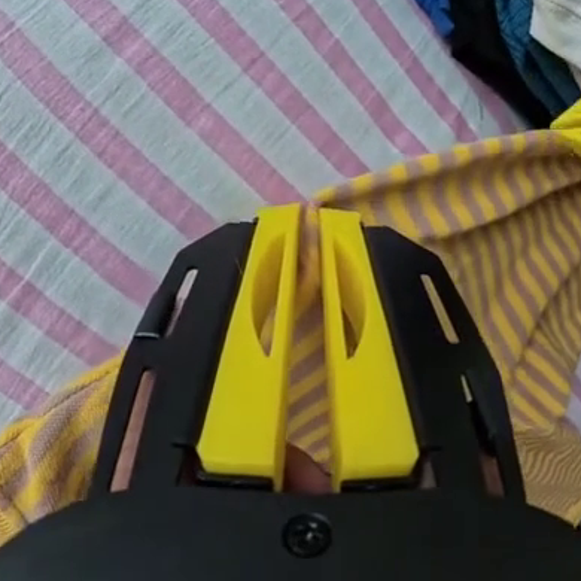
How far away from the viewer does the point at x=379, y=127 sit (inches)? Tell me briefly.
=> 6 inches or so.
Tell me the distance from the viewpoint to the point at x=548, y=249. Give it in inches. Tell me briefly.
=> Somewhere near 8 inches.
i need the depth for the point at x=130, y=373
Give it in inches. Tell me briefly.
=> It's about 3 inches away.
Please report the distance between the lens and the point at x=227, y=5. Give it in inches. Tell me briefly.
=> The depth is 5 inches.
